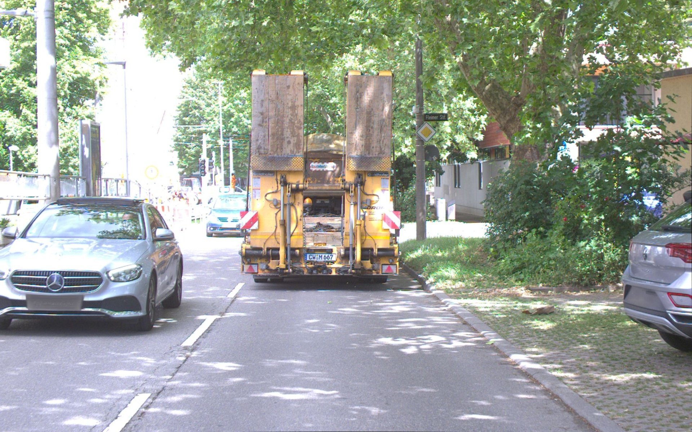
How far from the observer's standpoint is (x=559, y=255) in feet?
63.5

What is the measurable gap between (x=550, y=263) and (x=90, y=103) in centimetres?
6220

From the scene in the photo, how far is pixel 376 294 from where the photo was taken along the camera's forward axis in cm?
1996

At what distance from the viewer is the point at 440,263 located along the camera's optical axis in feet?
76.1

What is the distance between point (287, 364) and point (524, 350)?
2.53m

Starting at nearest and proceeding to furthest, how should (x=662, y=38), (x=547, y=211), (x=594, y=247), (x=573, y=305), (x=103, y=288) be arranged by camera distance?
(x=103, y=288) < (x=573, y=305) < (x=594, y=247) < (x=547, y=211) < (x=662, y=38)

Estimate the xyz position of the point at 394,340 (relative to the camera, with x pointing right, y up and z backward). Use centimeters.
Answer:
(55, -140, -1348)

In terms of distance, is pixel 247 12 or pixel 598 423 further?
pixel 247 12

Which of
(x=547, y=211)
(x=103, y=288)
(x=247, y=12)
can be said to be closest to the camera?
(x=103, y=288)

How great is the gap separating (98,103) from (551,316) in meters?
63.6

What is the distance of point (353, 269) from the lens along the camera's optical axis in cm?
1952

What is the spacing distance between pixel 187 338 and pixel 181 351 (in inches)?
44.4

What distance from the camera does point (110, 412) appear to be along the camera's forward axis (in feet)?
29.3

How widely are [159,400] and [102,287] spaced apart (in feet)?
14.4

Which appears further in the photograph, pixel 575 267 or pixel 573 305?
pixel 575 267

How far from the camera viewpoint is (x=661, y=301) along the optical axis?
33.5 feet

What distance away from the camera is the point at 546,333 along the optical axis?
13.8 metres

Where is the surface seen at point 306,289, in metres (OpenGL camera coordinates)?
(-0.63, -1.31, -20.86)

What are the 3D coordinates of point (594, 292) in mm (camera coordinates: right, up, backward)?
(3748, -1195, -18446)

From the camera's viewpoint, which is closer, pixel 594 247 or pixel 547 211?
pixel 594 247

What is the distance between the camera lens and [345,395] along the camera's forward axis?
32.0 ft

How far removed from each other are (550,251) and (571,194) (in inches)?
131

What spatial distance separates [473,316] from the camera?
15988 millimetres
